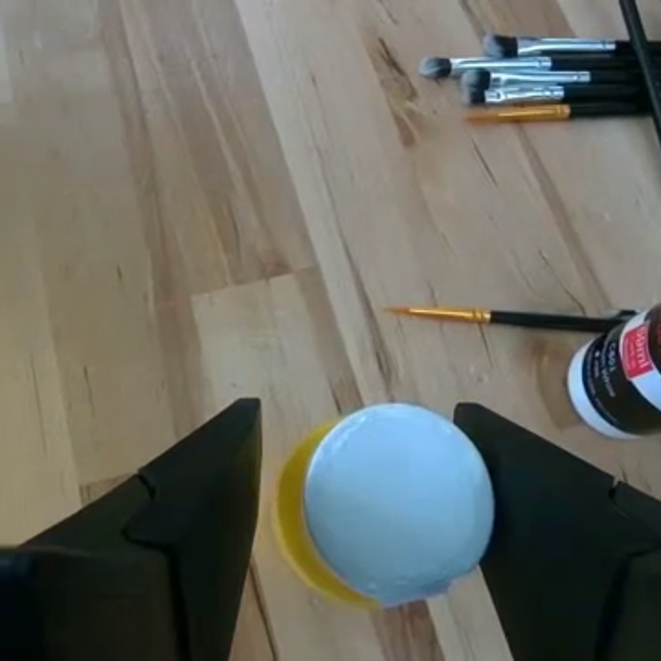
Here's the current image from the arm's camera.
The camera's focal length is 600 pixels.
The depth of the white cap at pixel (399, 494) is 8 centimetres.
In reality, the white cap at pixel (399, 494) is 3 centimetres wide.
